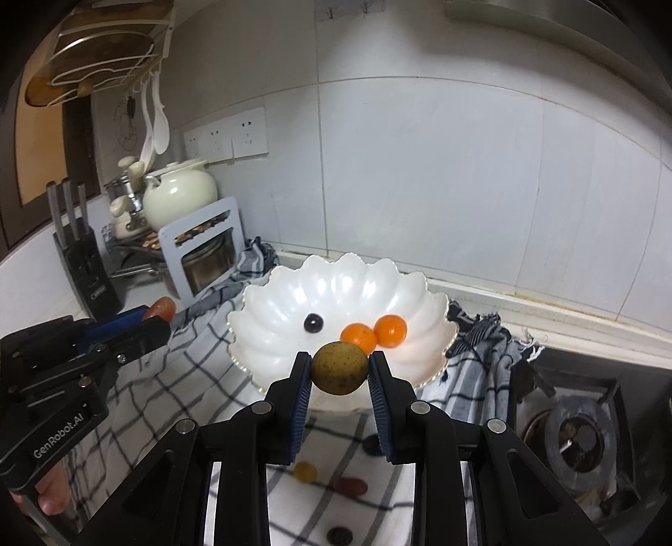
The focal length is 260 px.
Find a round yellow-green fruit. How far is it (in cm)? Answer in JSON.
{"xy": [339, 366], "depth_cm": 11.1}
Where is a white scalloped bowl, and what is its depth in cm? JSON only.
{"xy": [269, 303], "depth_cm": 37.4}
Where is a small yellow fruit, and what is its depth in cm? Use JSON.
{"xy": [305, 471], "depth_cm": 20.3}
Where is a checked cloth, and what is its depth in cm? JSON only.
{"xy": [167, 378], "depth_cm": 30.0}
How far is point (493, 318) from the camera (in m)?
0.35
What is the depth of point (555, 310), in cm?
32.4
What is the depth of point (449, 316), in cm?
36.5
